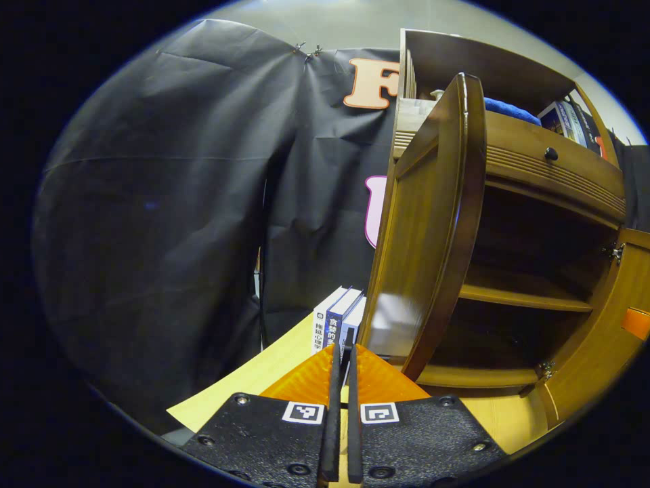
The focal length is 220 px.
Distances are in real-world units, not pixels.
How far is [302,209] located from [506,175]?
1.959 feet

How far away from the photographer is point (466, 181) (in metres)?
0.094

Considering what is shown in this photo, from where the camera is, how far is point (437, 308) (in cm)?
11.9

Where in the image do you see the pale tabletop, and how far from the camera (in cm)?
(254, 379), 44.0 cm

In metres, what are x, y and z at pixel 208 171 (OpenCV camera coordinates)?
(-0.295, -0.200, 0.457)

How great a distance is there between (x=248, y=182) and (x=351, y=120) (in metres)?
0.437

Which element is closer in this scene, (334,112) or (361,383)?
(361,383)

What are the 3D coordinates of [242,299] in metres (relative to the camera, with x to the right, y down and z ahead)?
(-0.295, 0.218, 0.707)

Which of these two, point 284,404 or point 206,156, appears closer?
point 284,404

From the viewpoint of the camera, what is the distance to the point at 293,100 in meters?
0.607

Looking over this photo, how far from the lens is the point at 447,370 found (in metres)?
0.387

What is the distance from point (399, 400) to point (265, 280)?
28.03 inches

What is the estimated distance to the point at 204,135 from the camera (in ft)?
1.379

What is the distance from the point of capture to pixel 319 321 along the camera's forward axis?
0.451 metres

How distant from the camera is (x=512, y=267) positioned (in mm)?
466

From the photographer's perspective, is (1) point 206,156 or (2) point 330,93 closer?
(1) point 206,156

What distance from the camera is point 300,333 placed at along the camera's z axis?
696 millimetres

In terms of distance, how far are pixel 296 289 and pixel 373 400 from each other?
2.396ft
